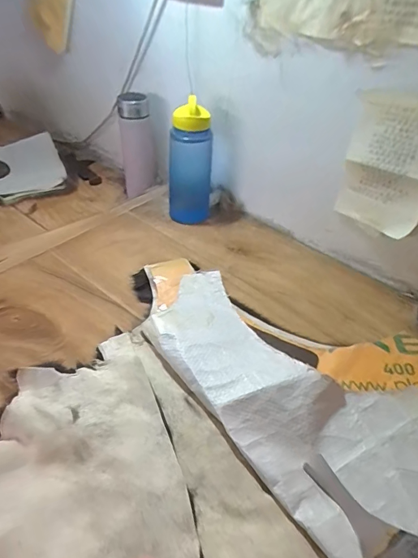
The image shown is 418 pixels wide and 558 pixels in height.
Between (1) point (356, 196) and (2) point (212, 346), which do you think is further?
(1) point (356, 196)

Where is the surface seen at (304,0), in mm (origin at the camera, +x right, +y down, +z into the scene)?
(136, -396, 599)

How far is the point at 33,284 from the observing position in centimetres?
66.9

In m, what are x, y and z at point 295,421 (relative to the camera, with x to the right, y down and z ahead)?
(0.103, 0.168, 0.484)

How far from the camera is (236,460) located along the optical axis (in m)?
0.450

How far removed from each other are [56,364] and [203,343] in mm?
194

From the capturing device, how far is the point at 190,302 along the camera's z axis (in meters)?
0.631

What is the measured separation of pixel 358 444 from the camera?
47.8cm

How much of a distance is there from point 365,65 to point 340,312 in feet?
1.195

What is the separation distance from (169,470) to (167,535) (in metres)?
0.062

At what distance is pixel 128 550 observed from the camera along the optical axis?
39.0cm

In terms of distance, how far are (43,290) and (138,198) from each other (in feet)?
1.055

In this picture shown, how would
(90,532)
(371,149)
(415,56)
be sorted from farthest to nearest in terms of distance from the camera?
(371,149)
(415,56)
(90,532)

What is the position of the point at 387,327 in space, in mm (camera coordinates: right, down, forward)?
(281, 76, 645)

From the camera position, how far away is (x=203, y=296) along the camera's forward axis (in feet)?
2.133

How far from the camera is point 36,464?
0.441 meters

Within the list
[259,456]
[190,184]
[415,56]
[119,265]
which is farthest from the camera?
[190,184]

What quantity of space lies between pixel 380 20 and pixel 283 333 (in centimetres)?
43.9

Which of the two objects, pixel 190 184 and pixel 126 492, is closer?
pixel 126 492

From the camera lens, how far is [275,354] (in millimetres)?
548

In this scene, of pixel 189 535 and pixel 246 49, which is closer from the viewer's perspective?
pixel 189 535

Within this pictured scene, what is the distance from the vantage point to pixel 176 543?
393 mm

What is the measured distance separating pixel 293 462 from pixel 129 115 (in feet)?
2.367
